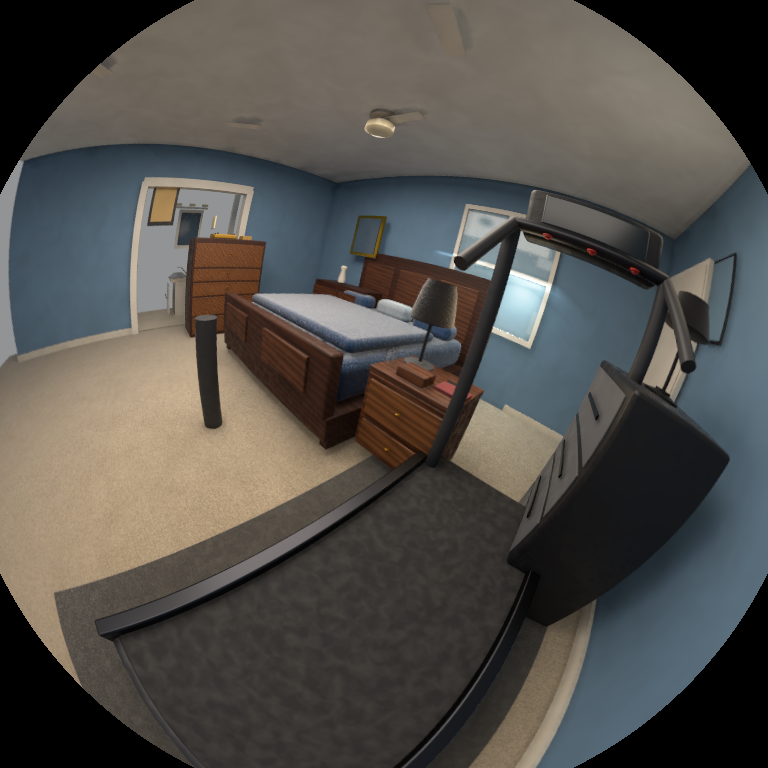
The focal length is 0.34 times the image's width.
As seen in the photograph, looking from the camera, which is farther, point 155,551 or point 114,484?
point 114,484

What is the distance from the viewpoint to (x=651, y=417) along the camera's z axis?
0.433 m

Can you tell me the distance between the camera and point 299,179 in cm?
320.7

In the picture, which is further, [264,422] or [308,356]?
[264,422]

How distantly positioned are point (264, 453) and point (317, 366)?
0.666 metres

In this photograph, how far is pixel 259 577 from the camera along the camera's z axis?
58.4cm

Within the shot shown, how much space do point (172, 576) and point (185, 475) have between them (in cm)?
62.4

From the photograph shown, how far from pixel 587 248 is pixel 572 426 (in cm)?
86.3

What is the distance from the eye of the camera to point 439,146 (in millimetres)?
1831

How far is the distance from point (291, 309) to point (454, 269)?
6.606 ft

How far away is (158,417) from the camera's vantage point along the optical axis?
1.378m

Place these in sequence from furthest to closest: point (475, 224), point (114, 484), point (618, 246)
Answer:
1. point (475, 224)
2. point (114, 484)
3. point (618, 246)

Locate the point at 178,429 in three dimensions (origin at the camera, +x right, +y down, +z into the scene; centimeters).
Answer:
(-141.7, 31.4, 136.7)

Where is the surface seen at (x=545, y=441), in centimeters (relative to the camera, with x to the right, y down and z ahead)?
(178.0, 63.4, 241.3)

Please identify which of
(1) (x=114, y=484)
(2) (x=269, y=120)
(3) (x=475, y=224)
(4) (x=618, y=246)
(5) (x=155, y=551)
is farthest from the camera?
(3) (x=475, y=224)

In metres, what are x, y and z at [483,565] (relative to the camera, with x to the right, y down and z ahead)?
(0.390, 0.712, 0.786)

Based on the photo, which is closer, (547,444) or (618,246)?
(618,246)

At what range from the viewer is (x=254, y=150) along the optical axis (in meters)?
2.217

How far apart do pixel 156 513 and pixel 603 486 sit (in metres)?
1.863

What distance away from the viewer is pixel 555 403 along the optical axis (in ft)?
7.992

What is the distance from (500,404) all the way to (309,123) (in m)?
3.879

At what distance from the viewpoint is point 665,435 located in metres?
0.401

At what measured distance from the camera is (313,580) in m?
0.635
